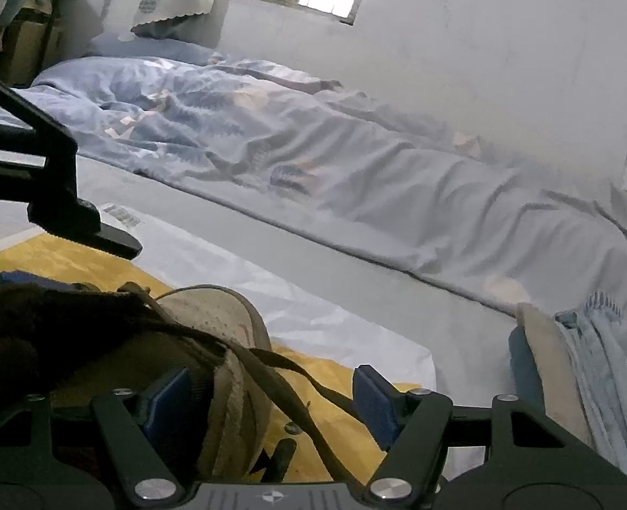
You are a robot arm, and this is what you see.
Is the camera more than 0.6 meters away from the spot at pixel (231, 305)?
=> No.
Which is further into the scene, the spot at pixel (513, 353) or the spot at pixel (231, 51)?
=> The spot at pixel (231, 51).
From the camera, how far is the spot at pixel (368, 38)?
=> 1.228 meters.
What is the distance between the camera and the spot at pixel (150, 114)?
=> 0.802 meters.
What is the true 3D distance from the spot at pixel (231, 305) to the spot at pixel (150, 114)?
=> 0.710 meters.
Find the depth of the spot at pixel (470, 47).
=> 1.185 meters.
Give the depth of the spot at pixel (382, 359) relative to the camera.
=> 0.321 meters.
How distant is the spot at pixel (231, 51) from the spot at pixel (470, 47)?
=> 0.841 meters.
